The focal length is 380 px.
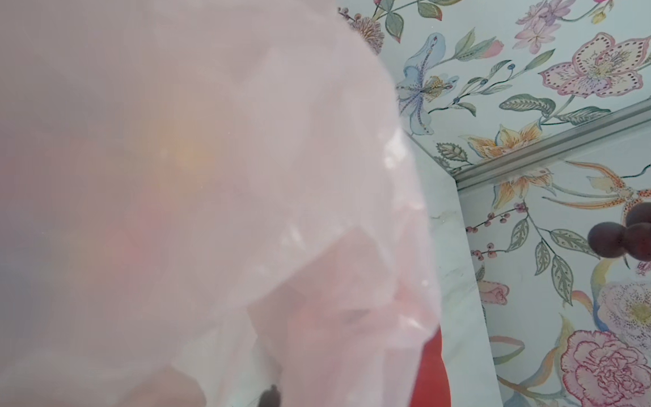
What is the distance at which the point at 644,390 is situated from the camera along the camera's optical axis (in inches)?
26.48

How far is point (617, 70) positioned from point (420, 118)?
331 mm

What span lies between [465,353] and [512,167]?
440 millimetres

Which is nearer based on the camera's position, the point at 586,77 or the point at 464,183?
the point at 586,77

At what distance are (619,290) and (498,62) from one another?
0.430m

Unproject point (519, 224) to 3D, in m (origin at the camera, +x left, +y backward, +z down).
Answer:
(-0.406, -0.870, 0.042)

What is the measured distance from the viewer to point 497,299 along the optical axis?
844 mm

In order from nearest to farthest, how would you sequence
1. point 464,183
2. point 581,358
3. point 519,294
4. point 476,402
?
point 476,402, point 581,358, point 519,294, point 464,183

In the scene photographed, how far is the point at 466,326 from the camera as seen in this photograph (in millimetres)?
695

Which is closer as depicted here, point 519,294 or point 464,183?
point 519,294

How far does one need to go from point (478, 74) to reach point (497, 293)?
0.421 meters

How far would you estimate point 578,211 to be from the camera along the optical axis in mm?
811

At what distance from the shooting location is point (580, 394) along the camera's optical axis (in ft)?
2.355

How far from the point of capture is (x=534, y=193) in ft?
2.859

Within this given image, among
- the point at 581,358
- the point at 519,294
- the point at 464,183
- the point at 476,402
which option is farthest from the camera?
the point at 464,183

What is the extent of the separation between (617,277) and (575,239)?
87 millimetres

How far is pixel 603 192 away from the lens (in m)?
0.796

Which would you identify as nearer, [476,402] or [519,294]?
[476,402]

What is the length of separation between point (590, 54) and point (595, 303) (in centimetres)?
40.9

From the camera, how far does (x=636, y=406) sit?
67.2 cm

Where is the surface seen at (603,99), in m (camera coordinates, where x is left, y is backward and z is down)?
(-0.517, -0.783, -0.185)

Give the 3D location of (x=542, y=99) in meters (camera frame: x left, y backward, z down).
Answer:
(-0.409, -0.780, -0.186)

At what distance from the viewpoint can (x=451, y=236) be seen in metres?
0.775
